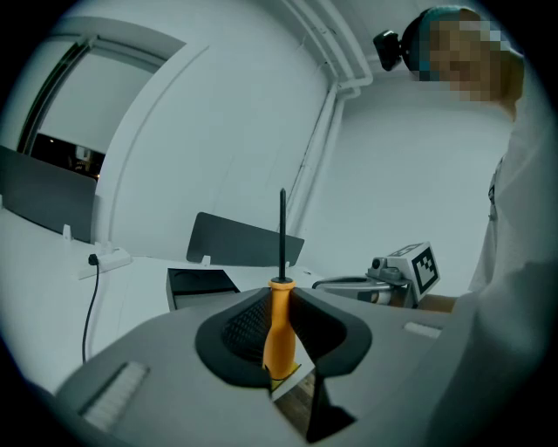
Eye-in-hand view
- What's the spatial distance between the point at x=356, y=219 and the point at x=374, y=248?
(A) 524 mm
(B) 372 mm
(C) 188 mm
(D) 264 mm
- (D)
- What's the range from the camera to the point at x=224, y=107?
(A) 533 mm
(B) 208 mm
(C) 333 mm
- (A)
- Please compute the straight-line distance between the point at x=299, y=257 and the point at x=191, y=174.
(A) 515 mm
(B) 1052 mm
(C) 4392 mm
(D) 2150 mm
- (B)
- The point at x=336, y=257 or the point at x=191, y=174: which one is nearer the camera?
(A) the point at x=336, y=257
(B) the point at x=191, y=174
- (B)
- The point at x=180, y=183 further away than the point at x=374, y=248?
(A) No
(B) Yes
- (A)
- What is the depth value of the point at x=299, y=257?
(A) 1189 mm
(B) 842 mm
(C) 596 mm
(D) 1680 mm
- (A)
